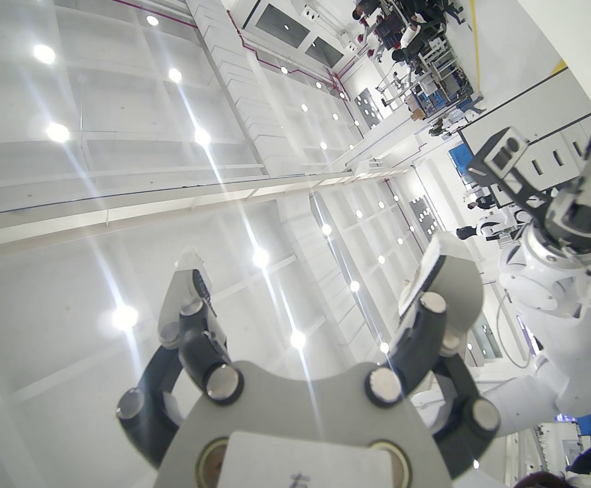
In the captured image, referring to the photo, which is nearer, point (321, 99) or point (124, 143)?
point (124, 143)

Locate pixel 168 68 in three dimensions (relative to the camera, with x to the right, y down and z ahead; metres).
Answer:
(-2.038, -2.574, 3.322)

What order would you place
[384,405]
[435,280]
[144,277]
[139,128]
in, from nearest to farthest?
[384,405] < [435,280] < [144,277] < [139,128]

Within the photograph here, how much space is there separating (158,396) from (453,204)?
6532 millimetres

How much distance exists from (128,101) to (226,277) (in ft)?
8.728

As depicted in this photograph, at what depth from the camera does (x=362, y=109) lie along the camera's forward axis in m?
6.051

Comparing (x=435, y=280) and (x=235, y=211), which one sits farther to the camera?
(x=235, y=211)

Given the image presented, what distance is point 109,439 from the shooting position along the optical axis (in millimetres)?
1792

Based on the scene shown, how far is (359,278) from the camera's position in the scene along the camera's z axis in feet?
14.835

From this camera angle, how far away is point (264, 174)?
3.856m

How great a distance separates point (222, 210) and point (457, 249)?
3364mm

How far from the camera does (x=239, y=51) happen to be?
159.03 inches

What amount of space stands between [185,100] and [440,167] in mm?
5588

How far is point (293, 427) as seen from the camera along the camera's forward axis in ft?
0.166

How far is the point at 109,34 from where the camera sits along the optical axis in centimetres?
279.6

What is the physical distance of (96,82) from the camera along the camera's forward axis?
8.359 feet

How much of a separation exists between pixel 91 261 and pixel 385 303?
4949 millimetres

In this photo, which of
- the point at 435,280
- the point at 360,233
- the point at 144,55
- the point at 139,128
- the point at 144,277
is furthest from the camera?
the point at 360,233

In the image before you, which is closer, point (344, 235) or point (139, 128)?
point (139, 128)

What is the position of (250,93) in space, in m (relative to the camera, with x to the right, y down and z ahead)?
(-0.839, -2.514, 3.953)

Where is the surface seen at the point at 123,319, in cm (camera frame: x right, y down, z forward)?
(-178.4, 89.9, 216.8)

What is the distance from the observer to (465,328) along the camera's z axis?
0.244 feet

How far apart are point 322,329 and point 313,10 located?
6271 millimetres
